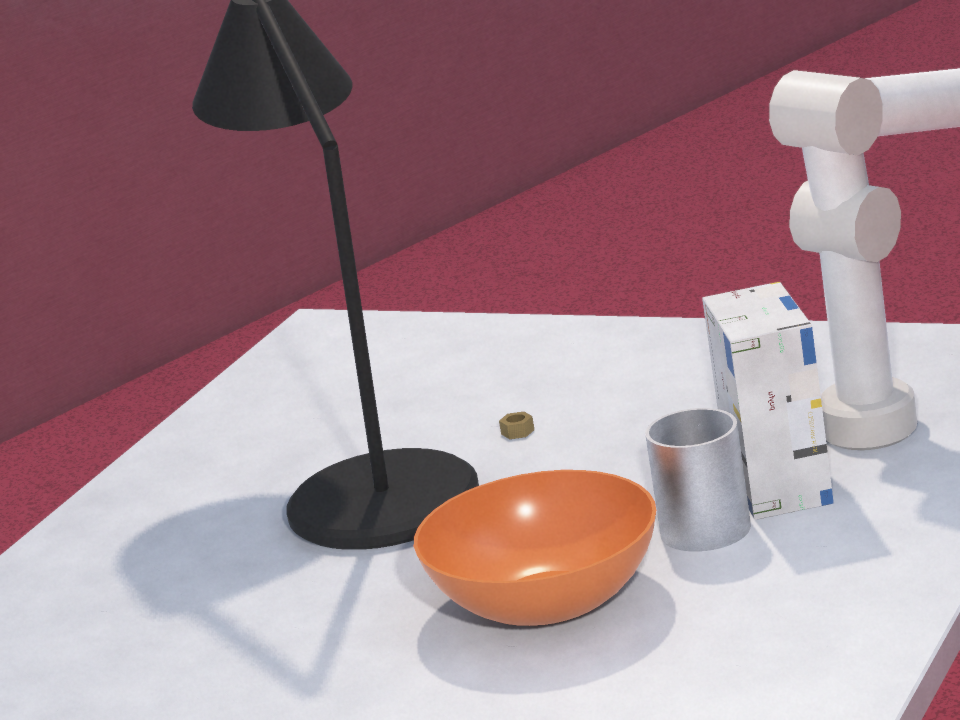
Question: what depth is the box near (771, 396) at
Answer: 202 cm

Question: What's the spatial distance between the box near (771, 396) and the mug near (698, 479)?
Answer: 9 cm

Question: Depth of pixel (871, 501) from the viewer?
Answer: 206 cm

Question: Roughly how far is the nut near (516, 425) from the bowl near (537, 544) in the actual scene?
Answer: 24 cm

